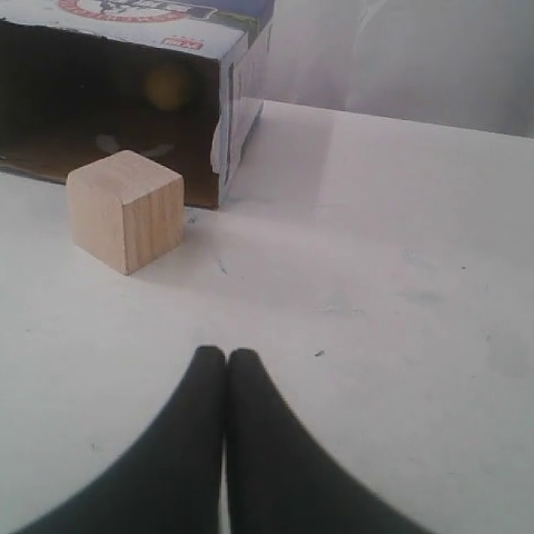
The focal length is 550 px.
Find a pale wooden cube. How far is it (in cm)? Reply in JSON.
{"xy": [125, 199], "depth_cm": 36.8}
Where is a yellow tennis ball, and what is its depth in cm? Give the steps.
Location: (169, 80)
Edge pixels: (145, 86), (193, 86)
Apparent size = 193 - 145 = 48 px
Actual size ≈ 5.5 cm
Distance = focal length · actual size / apparent size = 550 · 5.5 / 48 = 63.0 cm
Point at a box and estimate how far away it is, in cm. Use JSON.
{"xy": [51, 72], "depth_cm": 57.6}
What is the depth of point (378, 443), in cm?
29.7
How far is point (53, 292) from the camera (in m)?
0.378
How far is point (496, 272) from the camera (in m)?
0.433
